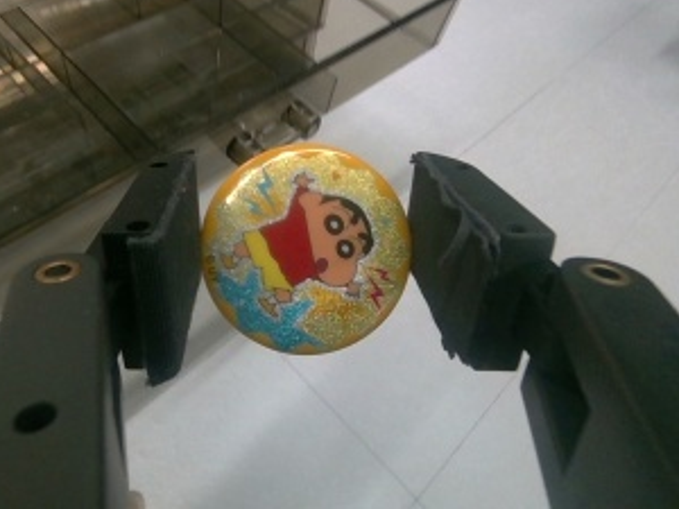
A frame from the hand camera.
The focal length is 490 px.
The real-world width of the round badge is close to 0.039 meters.
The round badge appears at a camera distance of 0.092 meters.
